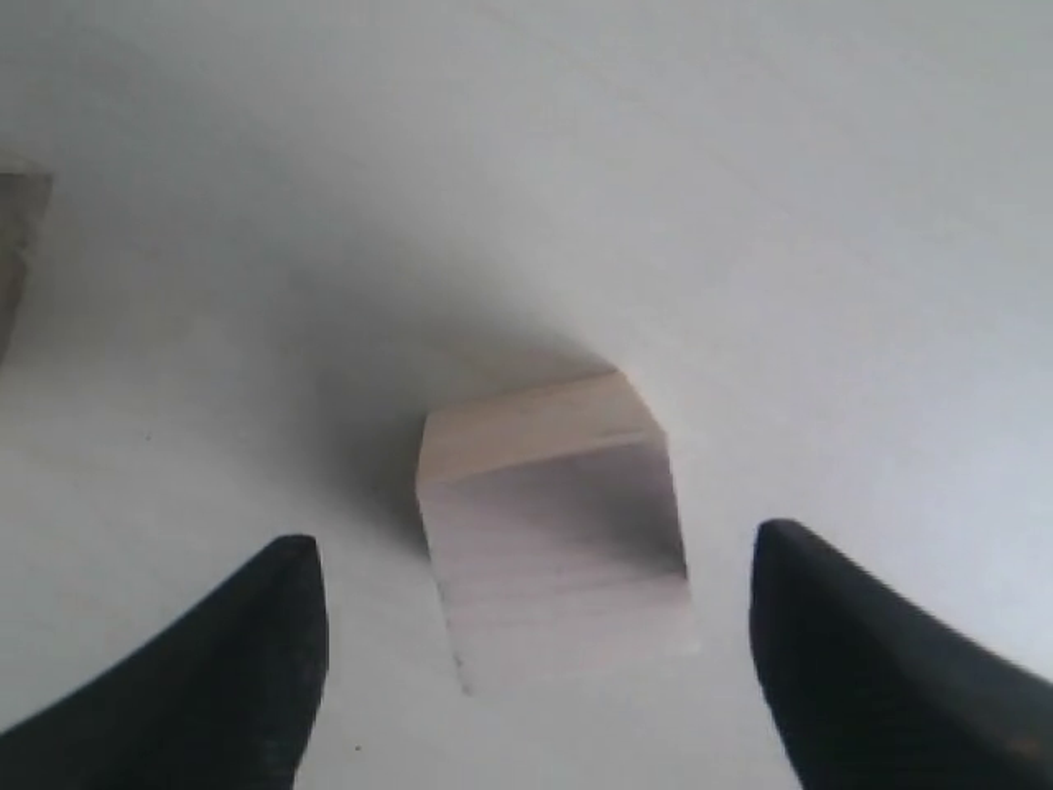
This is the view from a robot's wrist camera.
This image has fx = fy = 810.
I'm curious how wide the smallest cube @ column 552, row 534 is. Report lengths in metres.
My estimate is 0.039 metres.
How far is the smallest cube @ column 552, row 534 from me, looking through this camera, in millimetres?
126 millimetres from the camera.
